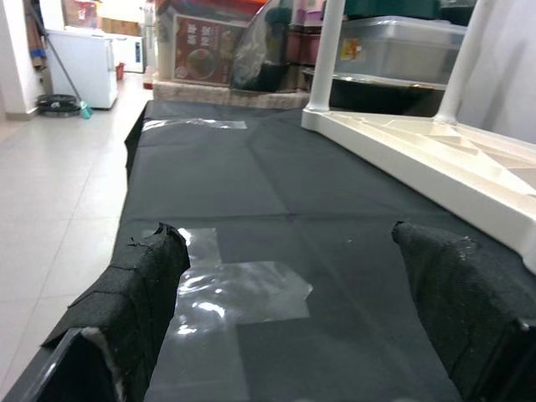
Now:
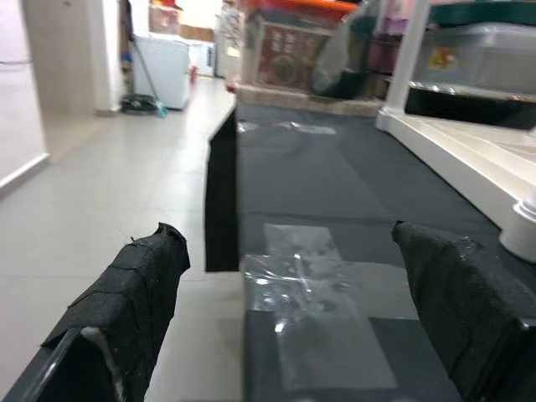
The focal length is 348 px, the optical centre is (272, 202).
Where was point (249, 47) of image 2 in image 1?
[164, 40]
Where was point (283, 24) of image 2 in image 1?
[197, 16]
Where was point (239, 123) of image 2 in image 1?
[146, 121]
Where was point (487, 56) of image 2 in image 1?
[389, 46]
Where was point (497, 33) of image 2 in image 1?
[396, 25]
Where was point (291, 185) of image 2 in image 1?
[186, 184]
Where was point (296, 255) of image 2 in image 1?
hidden
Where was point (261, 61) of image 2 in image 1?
[178, 55]
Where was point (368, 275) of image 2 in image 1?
[243, 271]
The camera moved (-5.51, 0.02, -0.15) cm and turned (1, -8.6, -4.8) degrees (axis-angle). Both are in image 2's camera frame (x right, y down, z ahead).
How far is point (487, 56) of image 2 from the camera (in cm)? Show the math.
Match in image 1: (389, 46)
Lens distortion: small
Without the rotation = (389, 46) rotated by (-1, 8.6, 4.8) degrees = (463, 56)
Shift in x = 463 − 487 = -24 px
Pixels from centre = 463 − 272 = 191 px
Depth = (focal length × move right − pixels from centre × move ahead) ÷ shift = (348 × (-5.51) − 191 × (-0.15)) ÷ (-24) = (-1917.48 − (-28.65)) ÷ (-24) = -1888.83 ÷ (-24) = 78.7 cm
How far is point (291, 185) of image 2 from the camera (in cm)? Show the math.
Match in image 1: (186, 184)
Lens distortion: small
Without the rotation = (186, 184) rotated by (-1, 8.6, 4.8) degrees = (241, 186)
Shift in x = 241 − 291 = -50 px
Pixels from centre = 241 − 272 = -31 px
Depth = (focal length × move right − pixels from centre × move ahead) ÷ shift = (348 × (-5.51) − (-31) × (-0.15)) ÷ (-50) = (-1917.48 − 4.65) ÷ (-50) = -1922.13 ÷ (-50) = 38.4 cm
